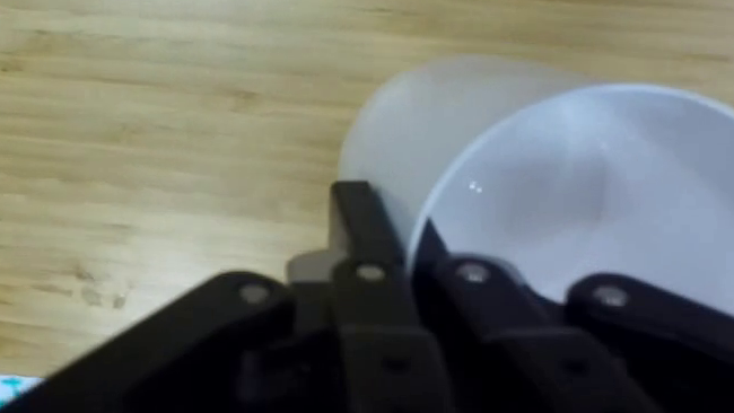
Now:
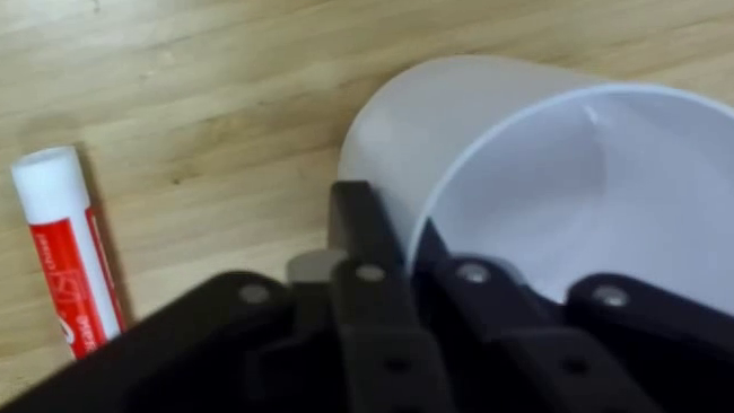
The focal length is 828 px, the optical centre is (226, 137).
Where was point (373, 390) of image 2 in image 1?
on the gripper
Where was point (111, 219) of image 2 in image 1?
out of view
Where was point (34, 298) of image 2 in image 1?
out of view
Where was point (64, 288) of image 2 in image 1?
out of view
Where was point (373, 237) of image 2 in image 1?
on the gripper
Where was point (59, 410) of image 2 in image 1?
on the gripper
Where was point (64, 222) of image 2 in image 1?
out of view
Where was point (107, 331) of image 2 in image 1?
out of view
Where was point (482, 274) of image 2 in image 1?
on the gripper
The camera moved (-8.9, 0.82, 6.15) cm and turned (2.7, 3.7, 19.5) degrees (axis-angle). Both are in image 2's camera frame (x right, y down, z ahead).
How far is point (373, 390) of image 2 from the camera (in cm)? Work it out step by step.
Match in image 1: it moves with the camera, so can't triangulate
Estimated depth ≈ 9.3 cm
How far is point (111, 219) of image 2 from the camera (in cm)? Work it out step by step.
Match in image 1: out of view, so can't triangulate
Estimated depth ≈ 24.8 cm
